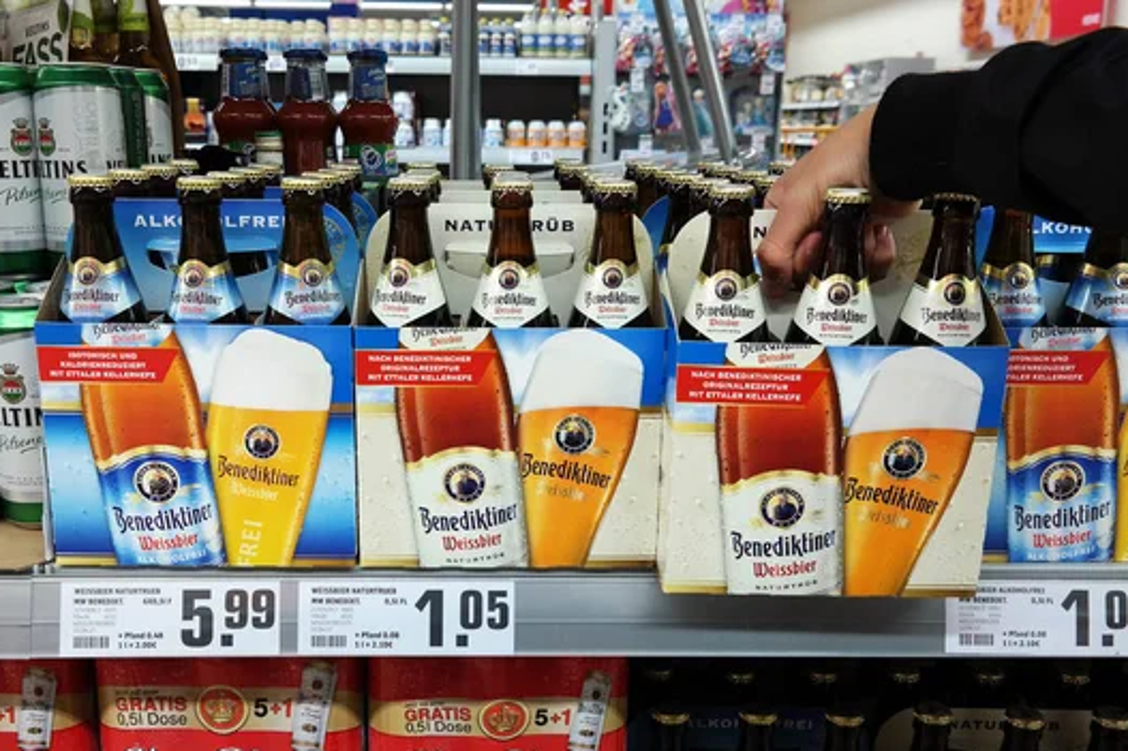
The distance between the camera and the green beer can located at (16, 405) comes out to 123 cm.
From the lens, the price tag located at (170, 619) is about 117 cm away.
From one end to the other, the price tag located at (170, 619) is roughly 15 cm.
